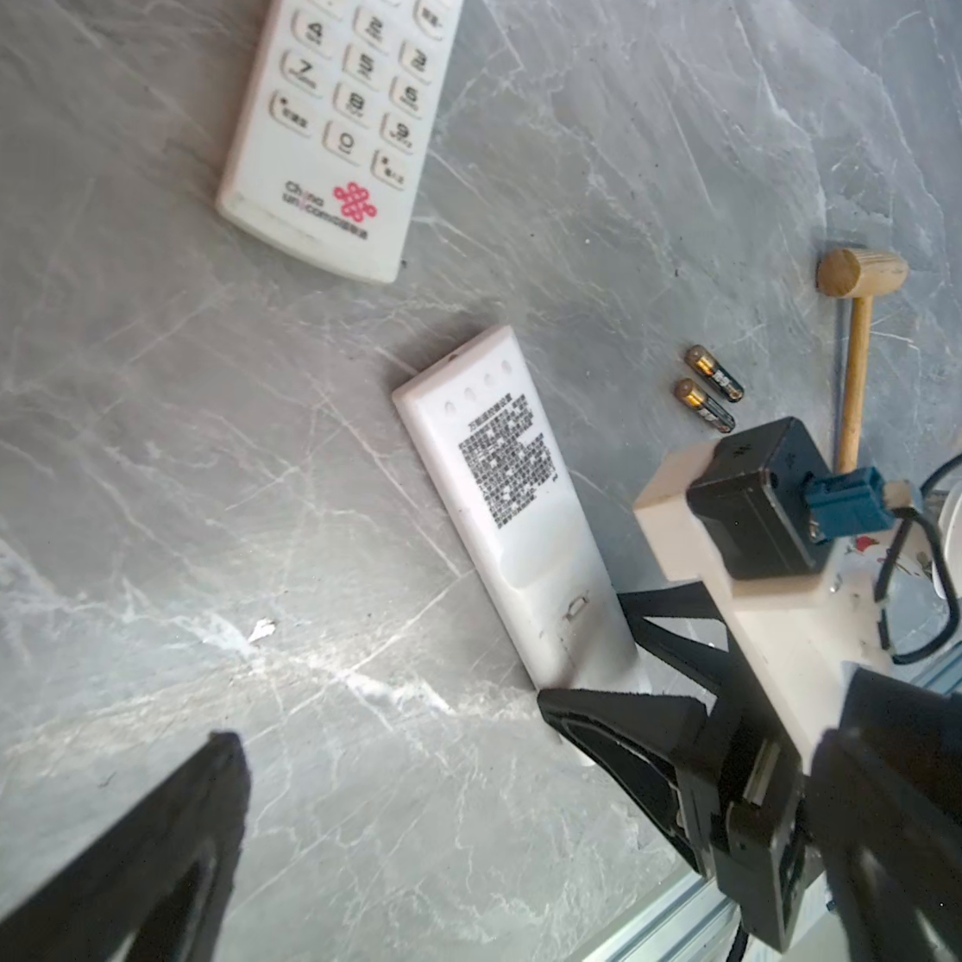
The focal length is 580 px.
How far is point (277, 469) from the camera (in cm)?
18.0
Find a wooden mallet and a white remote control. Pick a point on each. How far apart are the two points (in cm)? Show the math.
Wooden mallet: pixel (856, 273), depth ≈ 34.3 cm
White remote control: pixel (326, 158), depth ≈ 15.7 cm
Offset across the image ≈ 24.8 cm
Depth offset = 34.3 - 15.7 = 18.6 cm
Total distance = sqrt(offset across the image^2 + depth offset^2) = sqrt(24.8^2 + 18.6^2) = 31.0 cm
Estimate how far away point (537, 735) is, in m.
0.26
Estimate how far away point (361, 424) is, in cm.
19.5
